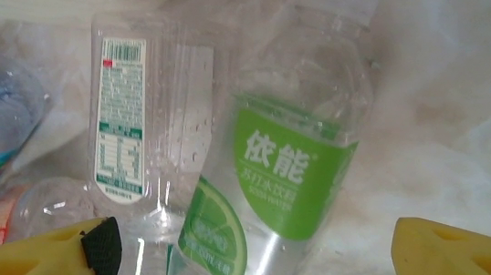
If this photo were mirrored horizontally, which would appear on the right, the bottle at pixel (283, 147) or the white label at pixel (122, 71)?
the white label
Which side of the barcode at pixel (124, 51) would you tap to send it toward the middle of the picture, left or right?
left
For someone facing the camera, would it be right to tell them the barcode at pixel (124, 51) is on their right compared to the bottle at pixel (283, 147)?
yes
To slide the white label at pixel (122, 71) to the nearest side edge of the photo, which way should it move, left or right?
left
